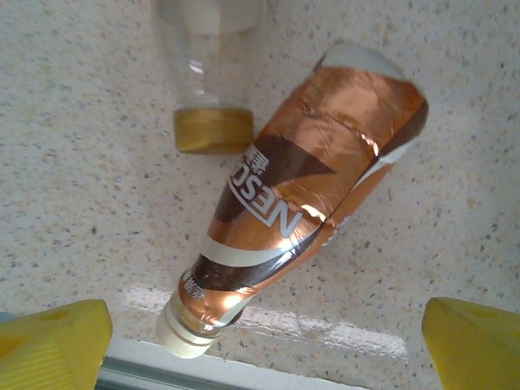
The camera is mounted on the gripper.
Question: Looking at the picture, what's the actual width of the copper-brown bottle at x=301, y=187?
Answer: The true width of the copper-brown bottle at x=301, y=187 is 49 millimeters.

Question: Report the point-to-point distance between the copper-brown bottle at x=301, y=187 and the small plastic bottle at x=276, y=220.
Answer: Measured in 3D, the distance from the copper-brown bottle at x=301, y=187 to the small plastic bottle at x=276, y=220 is 16 millimeters.

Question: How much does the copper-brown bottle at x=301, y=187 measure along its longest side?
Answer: The real-world length of the copper-brown bottle at x=301, y=187 comes to approximately 162 millimeters.

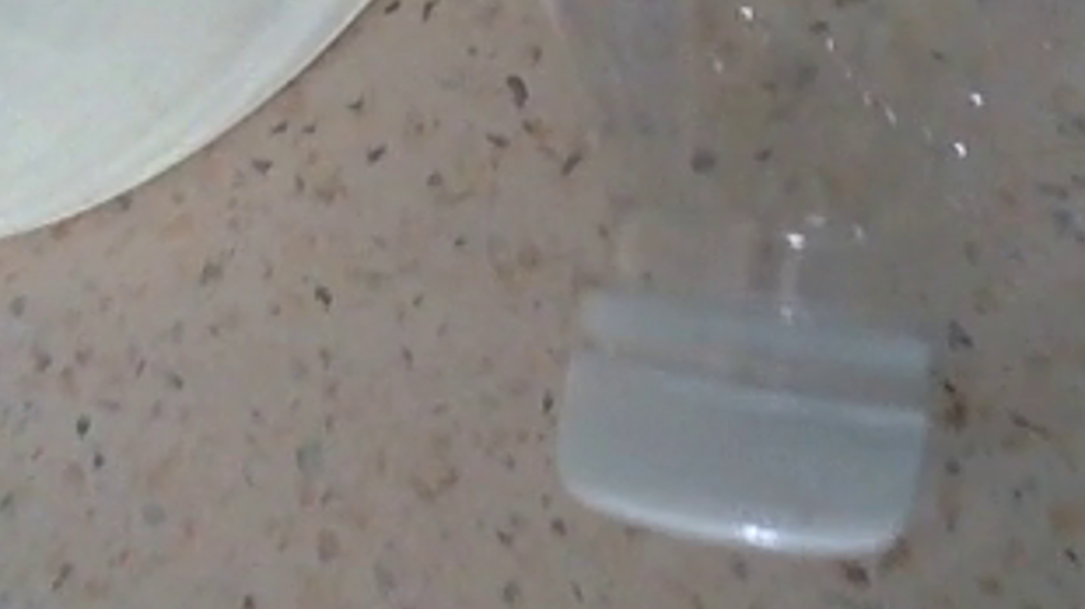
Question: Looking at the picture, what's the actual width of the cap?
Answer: The true width of the cap is 19 millimeters.

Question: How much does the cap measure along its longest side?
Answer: The real-world length of the cap comes to approximately 31 millimeters.

